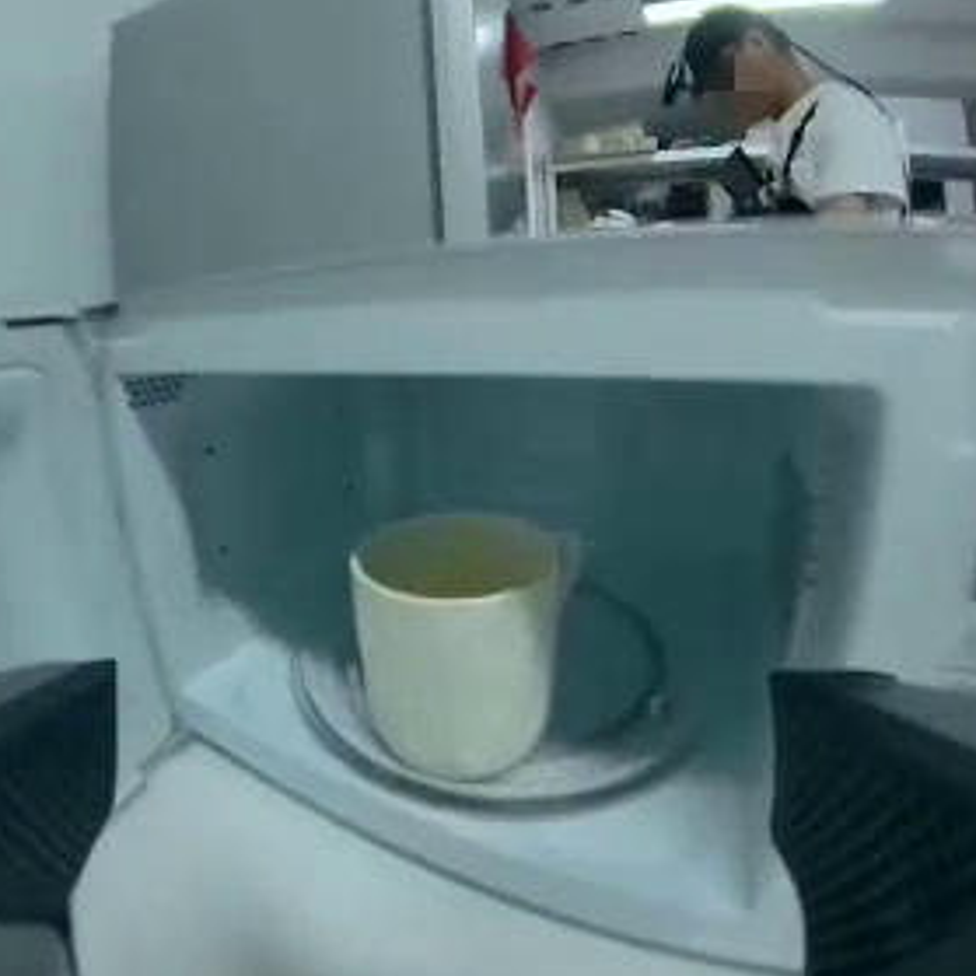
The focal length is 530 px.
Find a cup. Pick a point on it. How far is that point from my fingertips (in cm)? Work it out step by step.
Where the fingertips would meet: pixel (395, 682), depth ≈ 10.7 cm
Cup: pixel (456, 645), depth ≈ 18.3 cm
Forward = object depth − fingertip depth = 18.3 − 10.7 = 7.6 cm
Right of the fingertips ≈ 1.7 cm
Down from the fingertips ≈ 2.3 cm
Straight-line distance = √(forward² + right² + down²) = √(7.6² + 1.7² + 2.3²) = 8.1 cm
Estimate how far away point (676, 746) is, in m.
0.21
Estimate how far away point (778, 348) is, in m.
0.11
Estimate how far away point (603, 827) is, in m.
0.18
